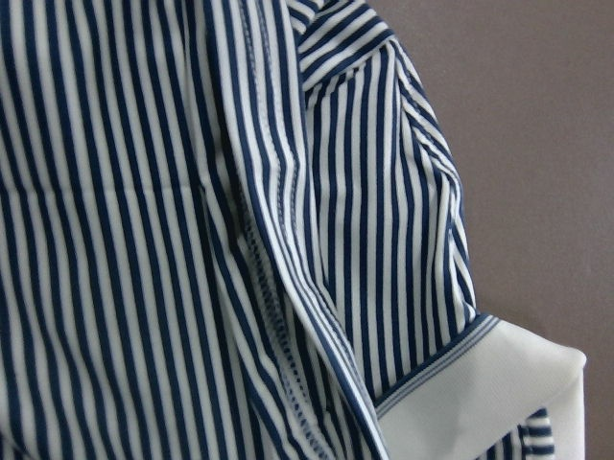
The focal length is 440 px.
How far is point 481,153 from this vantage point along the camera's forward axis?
18.0 centimetres

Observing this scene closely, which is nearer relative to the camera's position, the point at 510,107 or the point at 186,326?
the point at 186,326

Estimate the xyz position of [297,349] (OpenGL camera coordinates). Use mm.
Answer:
(-4, -41, -151)

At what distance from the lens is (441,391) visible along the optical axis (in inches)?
6.29

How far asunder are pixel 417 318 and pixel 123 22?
0.14 meters

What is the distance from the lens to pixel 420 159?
0.547ft

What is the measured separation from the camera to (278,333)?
151mm

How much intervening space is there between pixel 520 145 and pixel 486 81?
30 mm

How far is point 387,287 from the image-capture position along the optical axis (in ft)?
0.53

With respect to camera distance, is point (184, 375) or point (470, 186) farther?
point (470, 186)

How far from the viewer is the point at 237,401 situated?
14.8 cm

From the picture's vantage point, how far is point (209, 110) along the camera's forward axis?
0.15 metres

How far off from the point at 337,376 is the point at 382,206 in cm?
6.2

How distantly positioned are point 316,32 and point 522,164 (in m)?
0.10

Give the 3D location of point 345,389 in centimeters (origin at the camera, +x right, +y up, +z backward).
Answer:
(1.2, -5.3, -14.6)

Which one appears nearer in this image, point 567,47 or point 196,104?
point 196,104

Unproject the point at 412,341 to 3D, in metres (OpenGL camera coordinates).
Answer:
(0.038, -0.041, -0.162)

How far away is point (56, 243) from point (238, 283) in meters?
0.06

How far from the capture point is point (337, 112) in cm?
16.4

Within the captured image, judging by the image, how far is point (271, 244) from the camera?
0.14m

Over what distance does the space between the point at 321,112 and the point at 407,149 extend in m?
0.04
